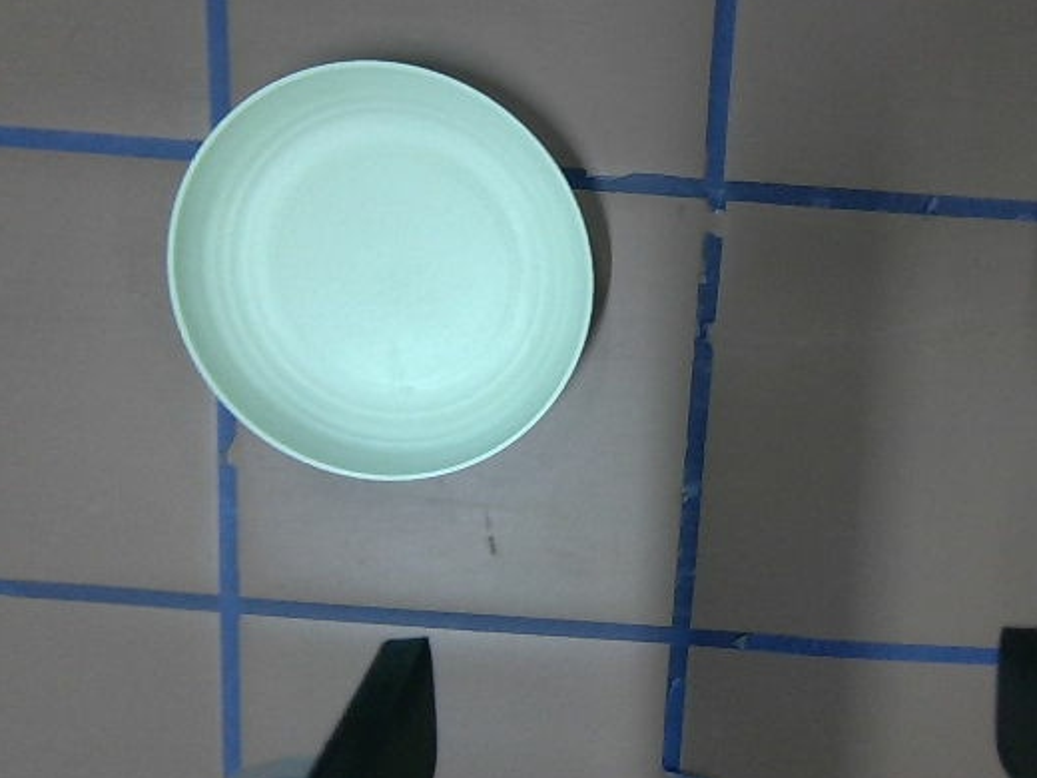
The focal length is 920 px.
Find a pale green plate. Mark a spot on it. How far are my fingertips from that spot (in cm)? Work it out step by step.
Where the fingertips would meet: pixel (709, 660), depth ~ 16.0 cm
Pale green plate: pixel (381, 260), depth ~ 46.0 cm
Ahead = object depth - fingertip depth = 46.0 - 16.0 = 30.0 cm
Right of the fingertips ~ -13.9 cm
Down from the fingertips ~ -9.1 cm
Distance = sqrt(ahead**2 + right**2 + down**2) = sqrt(30.0**2 + (-13.9)**2 + (-9.1)**2) = 34.3 cm
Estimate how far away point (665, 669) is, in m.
0.504
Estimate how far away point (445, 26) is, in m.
0.443
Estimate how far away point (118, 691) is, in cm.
50.9
